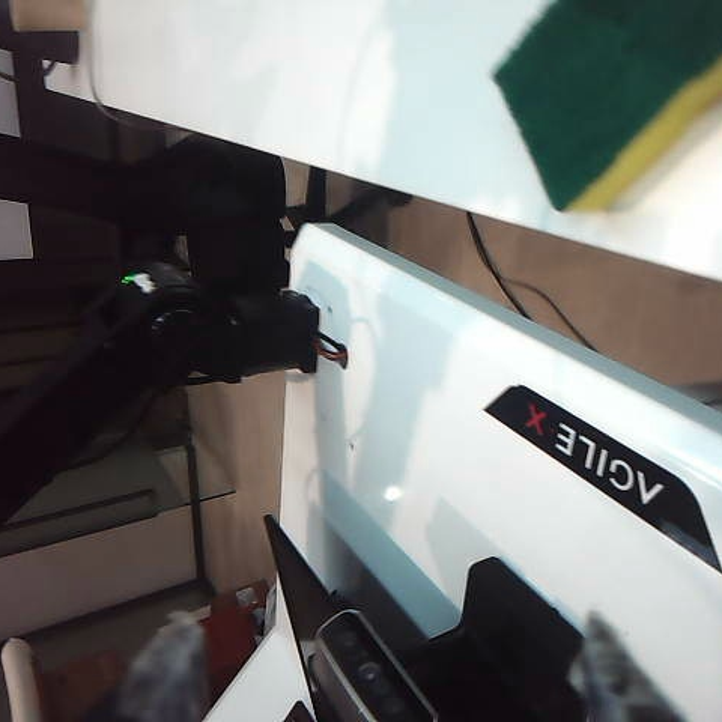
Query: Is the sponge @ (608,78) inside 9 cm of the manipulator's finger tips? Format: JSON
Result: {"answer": false}
